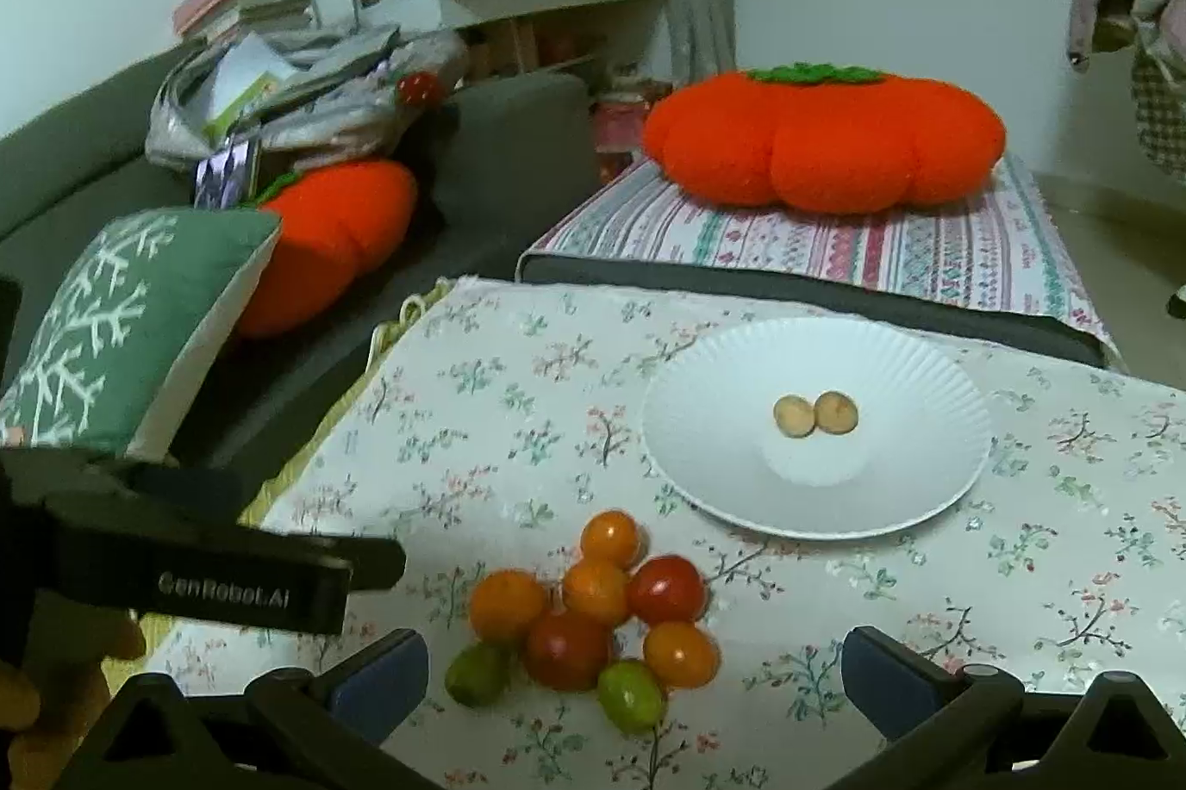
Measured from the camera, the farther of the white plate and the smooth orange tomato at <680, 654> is the white plate.
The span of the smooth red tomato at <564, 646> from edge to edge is 1.6 in.
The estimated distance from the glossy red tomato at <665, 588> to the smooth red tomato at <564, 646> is 2.2 in.
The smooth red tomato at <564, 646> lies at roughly 11.4 in from the camera.
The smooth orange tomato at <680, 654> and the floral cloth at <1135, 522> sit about 11.9 in from each other.
